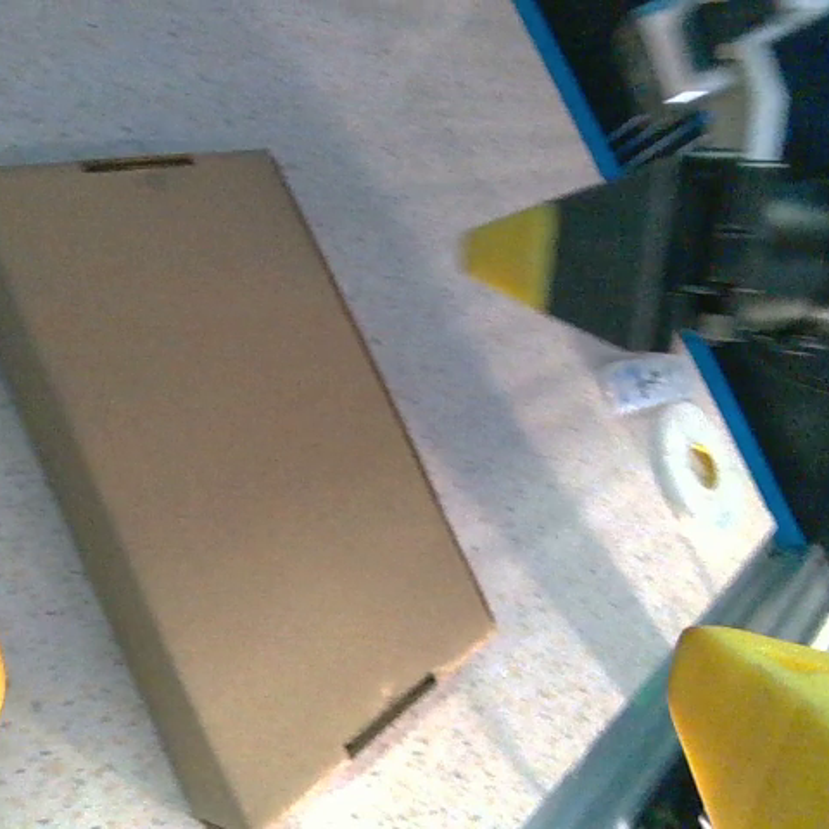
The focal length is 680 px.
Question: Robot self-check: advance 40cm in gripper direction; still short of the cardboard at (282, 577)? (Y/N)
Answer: N

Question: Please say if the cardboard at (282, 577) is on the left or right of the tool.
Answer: left

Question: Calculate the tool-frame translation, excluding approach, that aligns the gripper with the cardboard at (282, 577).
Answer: left 2.1cm and down 11.6cm

